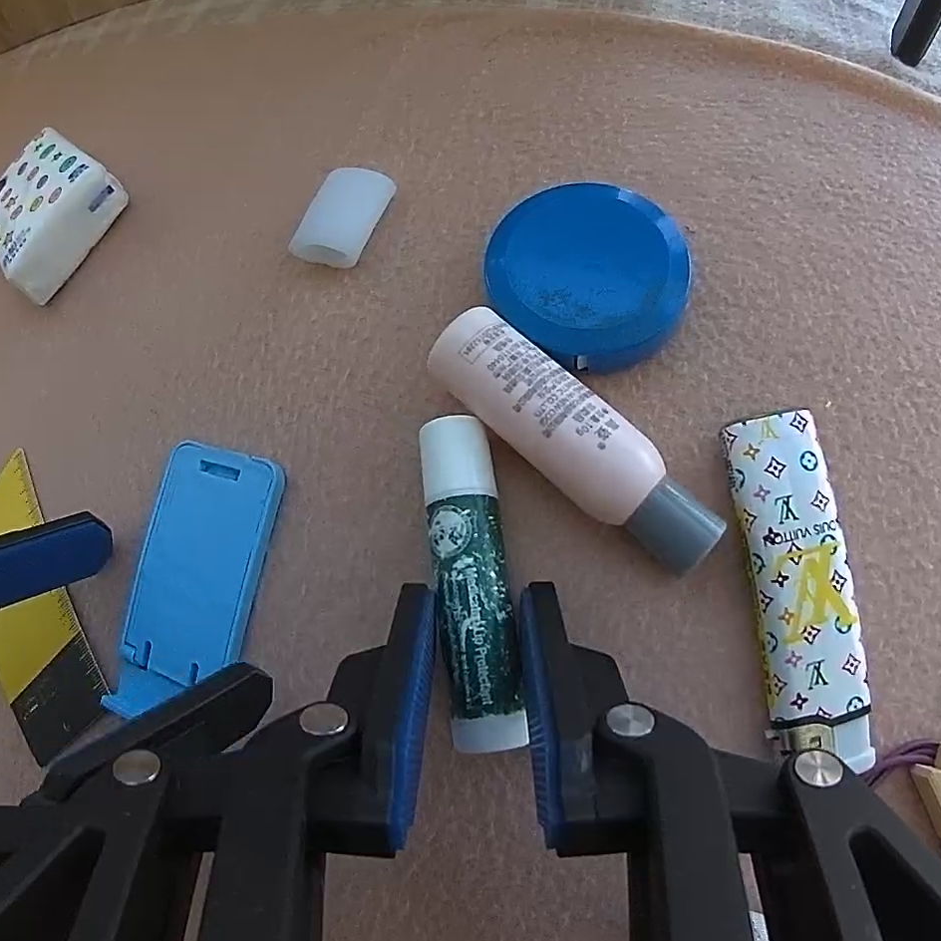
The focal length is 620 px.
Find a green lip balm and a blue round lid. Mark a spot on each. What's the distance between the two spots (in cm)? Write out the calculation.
Green lip balm: pixel (470, 590), depth ≈ 11.8 cm
Blue round lid: pixel (588, 276), depth ≈ 13.7 cm
Difference across the image ≈ 7.3 cm
Depth difference = 13.7 - 11.8 = 1.9 cm
Straight-line distance = √(difference across the image² + depth difference²) = √(7.3² + 1.9²) = 7.5 cm
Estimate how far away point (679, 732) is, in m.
0.077
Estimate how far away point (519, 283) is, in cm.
14.0
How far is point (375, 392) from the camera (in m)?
0.153
